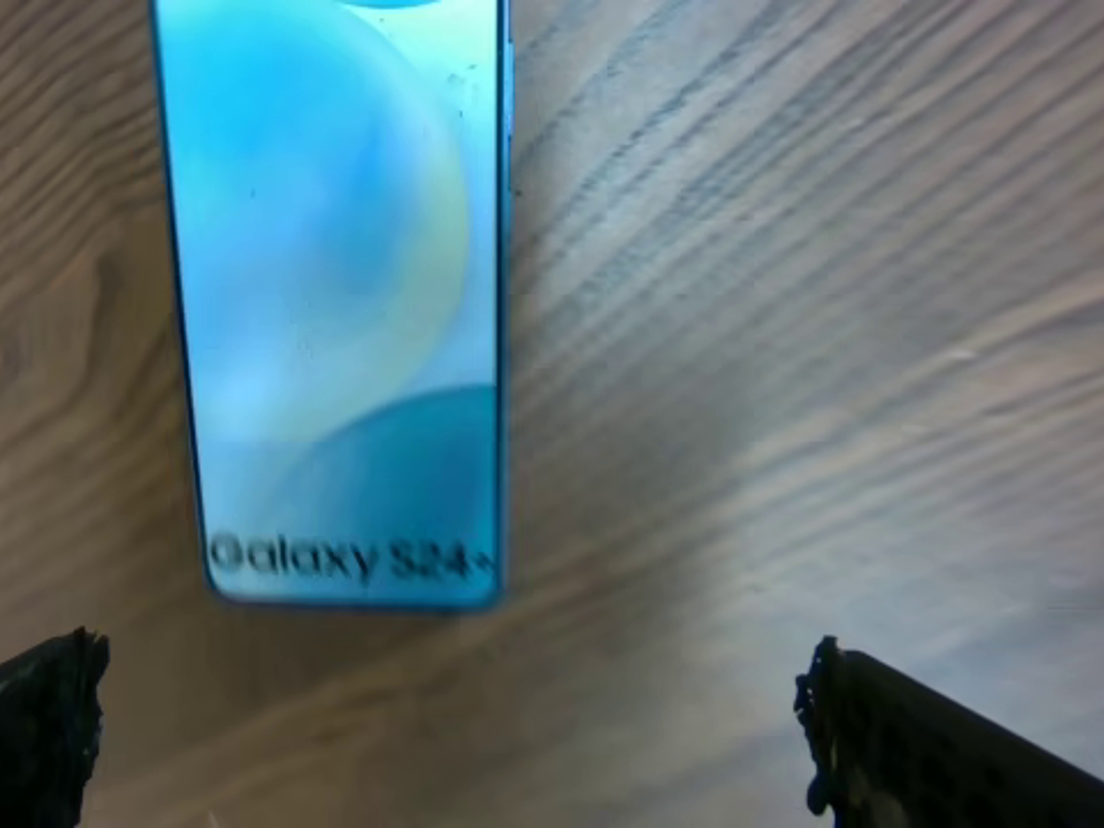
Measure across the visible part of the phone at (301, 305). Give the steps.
Real size ≈ 7.4 cm
Opposite edges: (180, 305), (504, 305)
Size in the image = 504 − 180 = 324 px
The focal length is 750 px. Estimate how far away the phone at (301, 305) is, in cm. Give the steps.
Distance from the camera = focal length × real size / size in the image = 750 × 7.4 / 324 = 17.1 cm
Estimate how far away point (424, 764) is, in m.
0.209
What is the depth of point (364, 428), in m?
0.174
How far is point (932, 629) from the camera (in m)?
0.187
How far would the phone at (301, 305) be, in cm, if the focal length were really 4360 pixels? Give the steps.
Distance from the camera = focal length × real size / size in the image = 4360 × 7.4 / 324 = 99.6 cm
